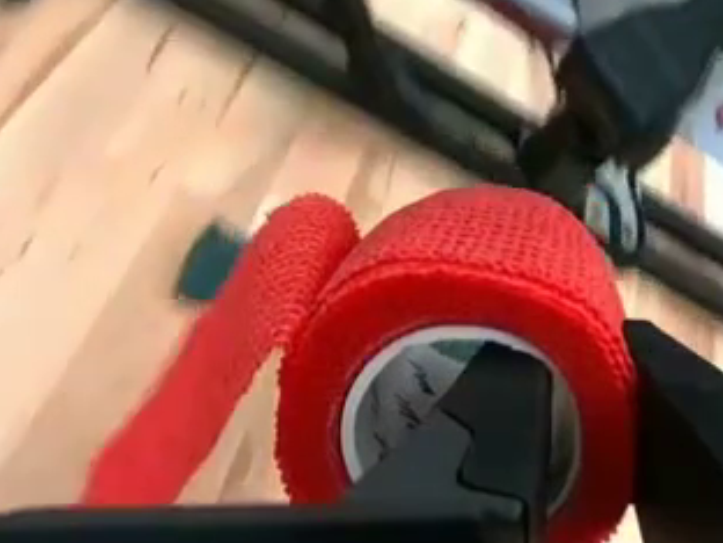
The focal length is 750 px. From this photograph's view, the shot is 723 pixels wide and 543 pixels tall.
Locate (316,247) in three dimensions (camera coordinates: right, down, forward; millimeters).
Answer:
(-7, -4, 126)

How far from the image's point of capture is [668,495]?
2.98 inches

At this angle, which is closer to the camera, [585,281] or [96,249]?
[585,281]

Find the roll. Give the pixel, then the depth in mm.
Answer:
(457, 330), 88 mm

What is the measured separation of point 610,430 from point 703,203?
0.61m

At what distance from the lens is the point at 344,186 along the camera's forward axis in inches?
19.10

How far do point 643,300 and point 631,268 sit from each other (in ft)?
0.09

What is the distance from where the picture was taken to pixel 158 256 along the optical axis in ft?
1.38

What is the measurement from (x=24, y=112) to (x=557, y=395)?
403mm

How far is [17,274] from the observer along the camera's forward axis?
1.275 feet

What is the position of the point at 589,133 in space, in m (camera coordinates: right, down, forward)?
(0.153, -0.092, 0.479)

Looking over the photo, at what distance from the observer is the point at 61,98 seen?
437 millimetres

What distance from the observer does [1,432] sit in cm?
35.8

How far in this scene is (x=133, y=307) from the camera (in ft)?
1.32

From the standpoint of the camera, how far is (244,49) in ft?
1.64

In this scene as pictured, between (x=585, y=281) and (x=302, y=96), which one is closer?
(x=585, y=281)

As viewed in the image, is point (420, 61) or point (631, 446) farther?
point (420, 61)

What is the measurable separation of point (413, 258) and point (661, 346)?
3.2 centimetres
